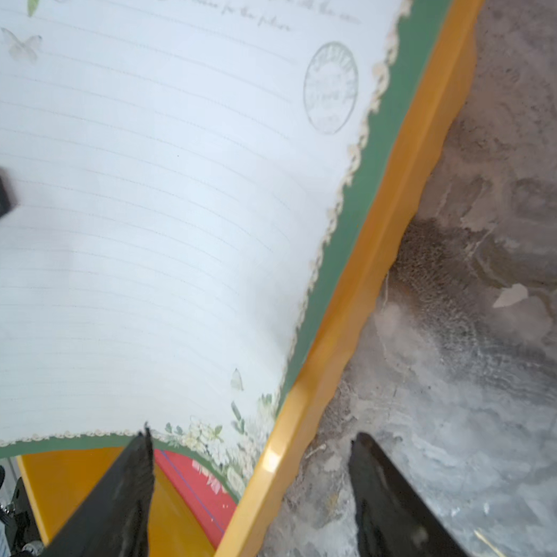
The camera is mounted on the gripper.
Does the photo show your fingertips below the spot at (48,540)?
no

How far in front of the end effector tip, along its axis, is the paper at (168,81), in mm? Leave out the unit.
70

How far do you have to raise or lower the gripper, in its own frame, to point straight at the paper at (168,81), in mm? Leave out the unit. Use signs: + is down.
-82

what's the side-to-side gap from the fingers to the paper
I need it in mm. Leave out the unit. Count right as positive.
-30

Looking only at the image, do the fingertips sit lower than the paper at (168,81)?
yes

